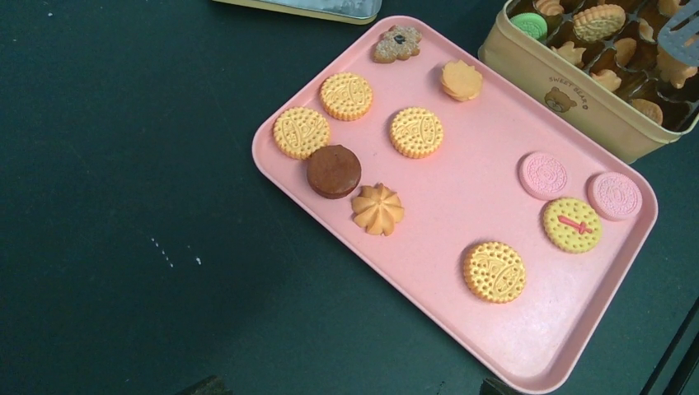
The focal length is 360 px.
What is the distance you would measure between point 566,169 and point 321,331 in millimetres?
256

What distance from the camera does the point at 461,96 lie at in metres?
0.325

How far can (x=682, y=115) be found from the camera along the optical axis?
0.297 meters

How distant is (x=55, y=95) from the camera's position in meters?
0.317

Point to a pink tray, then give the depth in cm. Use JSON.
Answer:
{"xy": [487, 185], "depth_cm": 31.1}

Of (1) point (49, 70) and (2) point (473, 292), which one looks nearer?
(2) point (473, 292)

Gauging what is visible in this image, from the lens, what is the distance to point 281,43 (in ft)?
1.148

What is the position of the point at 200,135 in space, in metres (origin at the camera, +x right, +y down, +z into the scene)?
(-0.133, -0.057, 0.313)

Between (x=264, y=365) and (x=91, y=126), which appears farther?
(x=91, y=126)

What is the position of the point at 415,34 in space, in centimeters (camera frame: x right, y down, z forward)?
(6.1, -16.3, 35.0)

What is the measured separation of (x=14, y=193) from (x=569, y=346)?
0.454 metres

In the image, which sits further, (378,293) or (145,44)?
(145,44)

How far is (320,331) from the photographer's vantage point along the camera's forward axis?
10.50 inches

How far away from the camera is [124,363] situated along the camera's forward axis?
25.2cm

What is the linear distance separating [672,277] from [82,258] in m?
0.477

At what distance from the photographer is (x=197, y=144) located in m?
0.310

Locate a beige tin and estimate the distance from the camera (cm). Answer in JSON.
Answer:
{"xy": [577, 108], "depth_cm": 31.7}

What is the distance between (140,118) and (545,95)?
1.205 feet

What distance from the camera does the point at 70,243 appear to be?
0.276 metres
